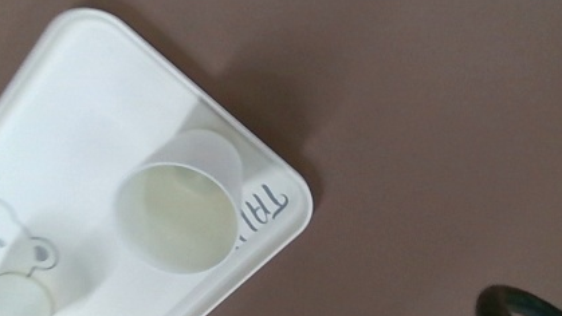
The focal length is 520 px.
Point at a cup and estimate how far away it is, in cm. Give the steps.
Location: (179, 200)
Edge pixels: (179, 134), (179, 272)
Apparent size = 272 - 134 = 138 px
True size ~ 9.6 cm
Distance from the camera = focal length * true size / apparent size = 520 * 9.6 / 138 = 36.2 cm
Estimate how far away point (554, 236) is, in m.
0.39
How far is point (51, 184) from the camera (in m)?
0.41
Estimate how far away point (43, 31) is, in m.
0.36
